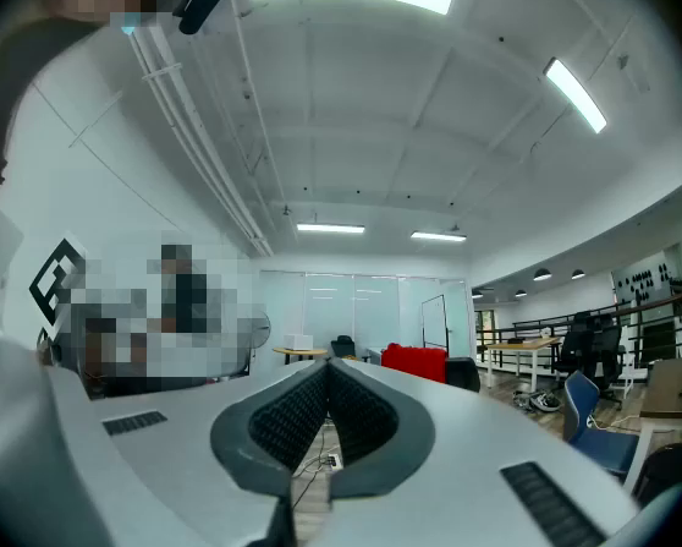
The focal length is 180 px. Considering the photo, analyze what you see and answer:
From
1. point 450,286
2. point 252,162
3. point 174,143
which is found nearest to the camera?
point 174,143

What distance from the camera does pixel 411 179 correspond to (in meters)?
3.23

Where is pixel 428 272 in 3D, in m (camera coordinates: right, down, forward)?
(2.287, -0.022, 4.630)

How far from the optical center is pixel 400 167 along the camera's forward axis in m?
2.98

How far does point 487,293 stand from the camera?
19.760 feet

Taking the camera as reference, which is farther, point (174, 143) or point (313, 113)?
point (313, 113)

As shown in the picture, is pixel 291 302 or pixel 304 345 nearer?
pixel 304 345

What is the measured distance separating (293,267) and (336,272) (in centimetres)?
103.1

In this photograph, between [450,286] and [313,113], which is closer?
[313,113]

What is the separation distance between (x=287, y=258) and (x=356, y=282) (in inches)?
68.59

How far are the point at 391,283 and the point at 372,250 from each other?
37.47 inches

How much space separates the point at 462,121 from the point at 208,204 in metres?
4.12

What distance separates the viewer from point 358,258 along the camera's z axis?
4.51 metres

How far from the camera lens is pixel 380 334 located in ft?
13.63

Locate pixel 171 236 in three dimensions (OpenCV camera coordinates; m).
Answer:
(-2.002, -0.425, 1.660)

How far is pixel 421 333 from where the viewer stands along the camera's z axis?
425.7 cm

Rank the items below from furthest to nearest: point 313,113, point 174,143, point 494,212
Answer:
point 494,212, point 313,113, point 174,143

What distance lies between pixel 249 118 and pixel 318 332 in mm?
4176

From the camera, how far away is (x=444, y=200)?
12.094 ft

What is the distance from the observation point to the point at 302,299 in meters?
4.14

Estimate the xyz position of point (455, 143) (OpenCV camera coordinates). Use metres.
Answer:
(1.893, -2.065, 2.371)

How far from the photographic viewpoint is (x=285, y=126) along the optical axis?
2.23 metres

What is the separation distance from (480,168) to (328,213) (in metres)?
3.21
